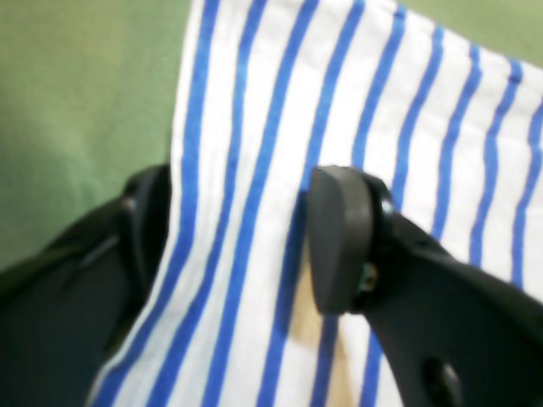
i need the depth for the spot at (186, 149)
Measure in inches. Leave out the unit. 4.7
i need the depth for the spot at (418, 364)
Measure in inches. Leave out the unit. 3.0
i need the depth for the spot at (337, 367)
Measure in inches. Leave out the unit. 4.5
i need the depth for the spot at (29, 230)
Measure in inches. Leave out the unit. 4.1
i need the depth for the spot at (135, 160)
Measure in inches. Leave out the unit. 4.6
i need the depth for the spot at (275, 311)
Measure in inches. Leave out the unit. 4.5
